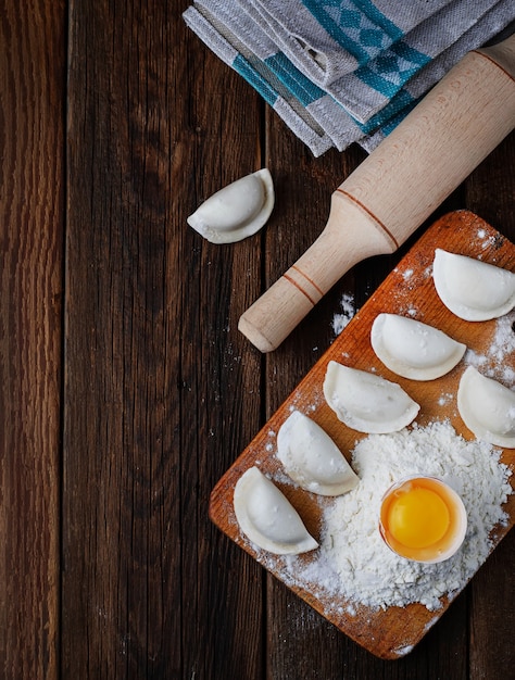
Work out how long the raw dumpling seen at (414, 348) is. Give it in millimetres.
51 millimetres
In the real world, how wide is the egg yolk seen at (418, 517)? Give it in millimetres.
33 millimetres
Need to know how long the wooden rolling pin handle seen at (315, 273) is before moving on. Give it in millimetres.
97 millimetres
